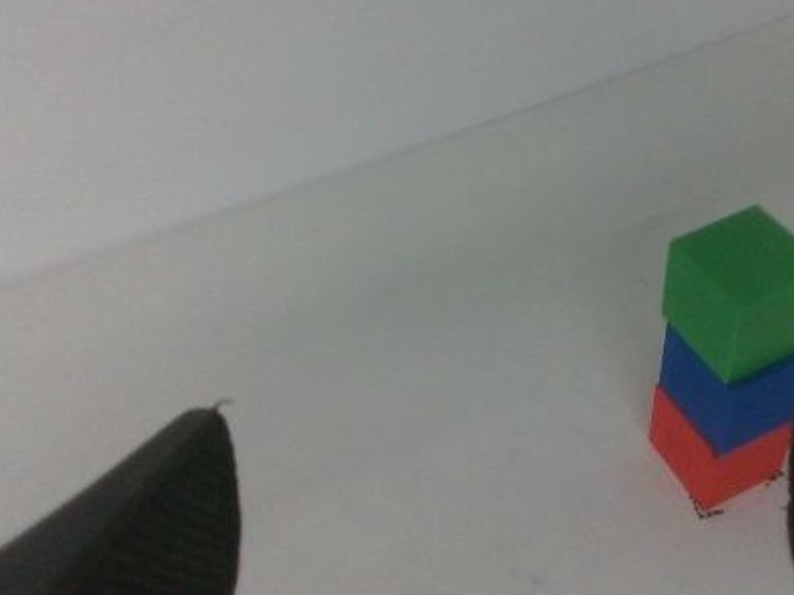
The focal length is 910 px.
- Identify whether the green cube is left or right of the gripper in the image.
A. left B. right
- B.
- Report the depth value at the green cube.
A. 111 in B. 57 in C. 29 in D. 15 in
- D.
